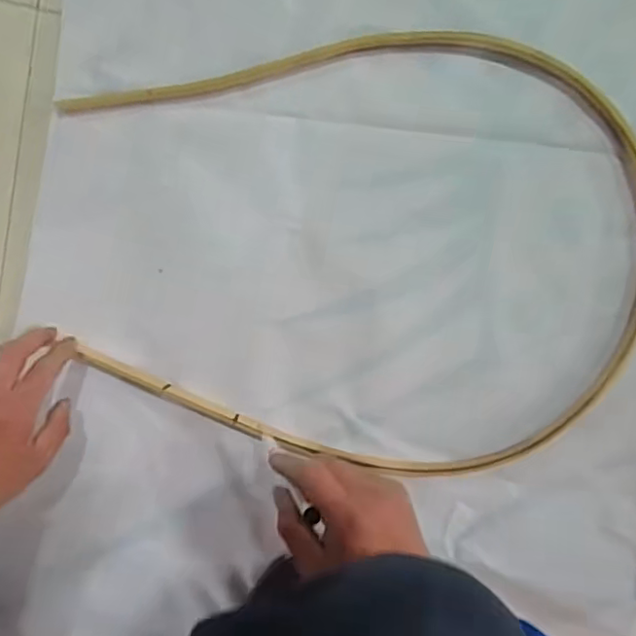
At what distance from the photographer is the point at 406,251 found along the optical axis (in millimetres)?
534

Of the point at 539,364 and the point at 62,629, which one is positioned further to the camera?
the point at 62,629

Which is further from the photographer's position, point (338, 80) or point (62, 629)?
point (62, 629)

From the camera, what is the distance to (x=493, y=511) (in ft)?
1.759

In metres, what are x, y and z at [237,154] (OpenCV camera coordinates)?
(-0.075, -0.152, 0.526)

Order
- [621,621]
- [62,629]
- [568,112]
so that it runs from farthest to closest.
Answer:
1. [62,629]
2. [621,621]
3. [568,112]

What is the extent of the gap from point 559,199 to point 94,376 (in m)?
0.472

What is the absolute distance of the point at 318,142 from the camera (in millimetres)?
522

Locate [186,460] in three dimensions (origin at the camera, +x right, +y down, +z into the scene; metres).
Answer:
(-0.134, 0.145, 0.574)

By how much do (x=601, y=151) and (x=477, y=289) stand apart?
0.154 m

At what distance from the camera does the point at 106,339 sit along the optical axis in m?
0.560

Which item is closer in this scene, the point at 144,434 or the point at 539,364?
the point at 539,364

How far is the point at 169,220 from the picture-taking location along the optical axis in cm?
54.5

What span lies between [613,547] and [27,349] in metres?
0.558

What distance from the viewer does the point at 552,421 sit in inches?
20.29

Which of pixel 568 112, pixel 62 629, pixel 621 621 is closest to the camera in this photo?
pixel 568 112

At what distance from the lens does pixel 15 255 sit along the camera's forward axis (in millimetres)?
572

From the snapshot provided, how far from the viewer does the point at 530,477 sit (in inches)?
20.74

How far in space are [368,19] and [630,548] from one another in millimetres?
549

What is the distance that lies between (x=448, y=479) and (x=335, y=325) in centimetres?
18.5

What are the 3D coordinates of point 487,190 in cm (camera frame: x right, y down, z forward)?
(15.3, -11.5, 50.6)

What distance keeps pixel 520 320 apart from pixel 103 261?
1.322ft

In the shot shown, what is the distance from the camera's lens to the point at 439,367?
0.534 metres
